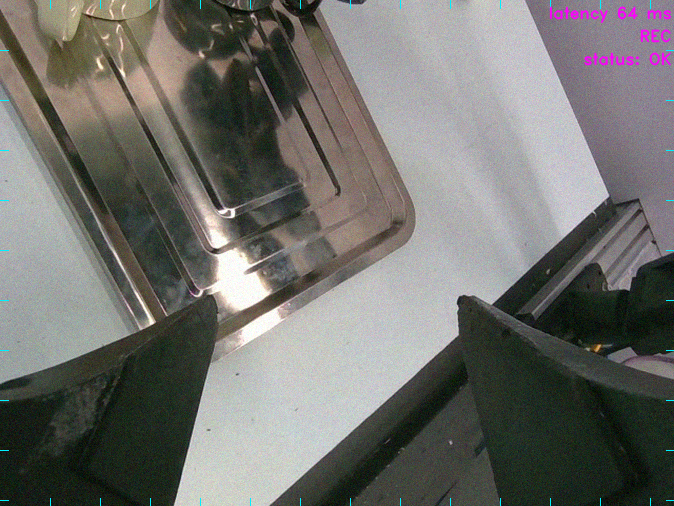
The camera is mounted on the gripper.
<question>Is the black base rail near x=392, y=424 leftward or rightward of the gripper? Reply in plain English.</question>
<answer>Relative to my fingers, the black base rail near x=392, y=424 is on my right.</answer>
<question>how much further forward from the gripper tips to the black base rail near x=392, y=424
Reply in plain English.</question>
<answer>Ignoring sideways offset, the black base rail near x=392, y=424 is ahead of the fingertips along the tool axis by 3.2 cm.</answer>
